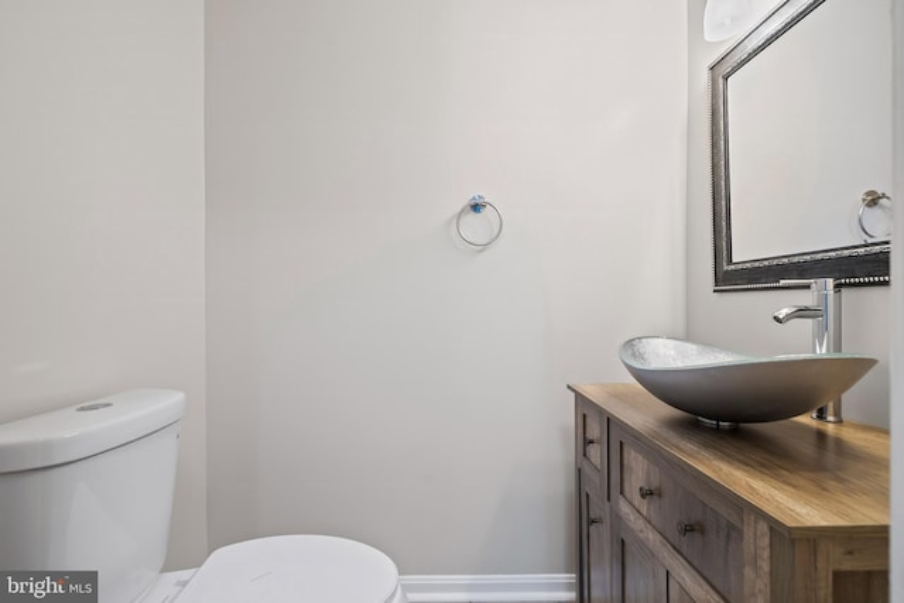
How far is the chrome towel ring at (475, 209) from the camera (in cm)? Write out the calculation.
Edges: (495, 204), (462, 242)
True size: about 17.2 cm
Apparent size = sqrt((495 - 462)^2 + (242 - 204)^2) = 50 px
Focal length: about 460 px
Depth = focal length * true size / apparent size = 460 * 17.2 / 50 = 158.2 cm
